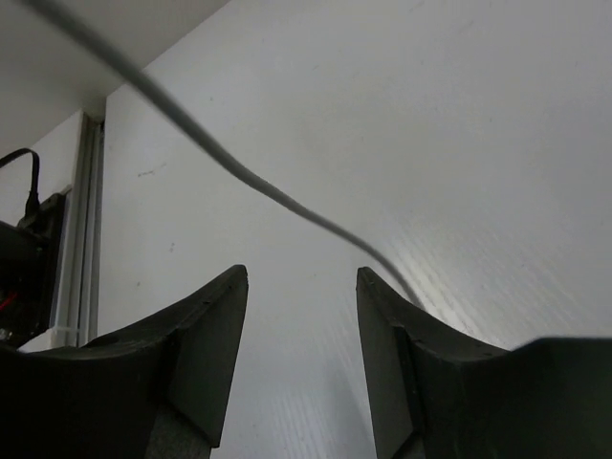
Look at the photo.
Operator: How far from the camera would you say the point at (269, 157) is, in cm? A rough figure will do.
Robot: 32 centimeters
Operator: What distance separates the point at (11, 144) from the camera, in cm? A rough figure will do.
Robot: 58 centimeters
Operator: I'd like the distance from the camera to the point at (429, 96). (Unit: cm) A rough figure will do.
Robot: 27 centimeters
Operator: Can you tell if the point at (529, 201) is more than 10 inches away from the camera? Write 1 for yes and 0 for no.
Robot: 0
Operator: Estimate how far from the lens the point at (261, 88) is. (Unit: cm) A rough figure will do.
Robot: 38 centimeters
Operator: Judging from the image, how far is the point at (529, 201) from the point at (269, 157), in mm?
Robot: 199 millimeters
